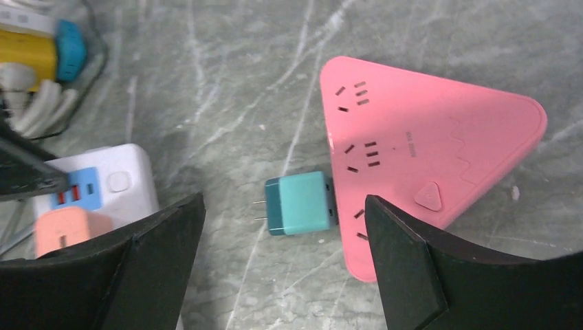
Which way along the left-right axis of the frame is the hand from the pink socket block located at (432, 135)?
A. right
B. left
B.
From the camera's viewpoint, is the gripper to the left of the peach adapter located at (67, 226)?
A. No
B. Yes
A.
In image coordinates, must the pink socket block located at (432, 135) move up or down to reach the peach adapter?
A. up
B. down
B.
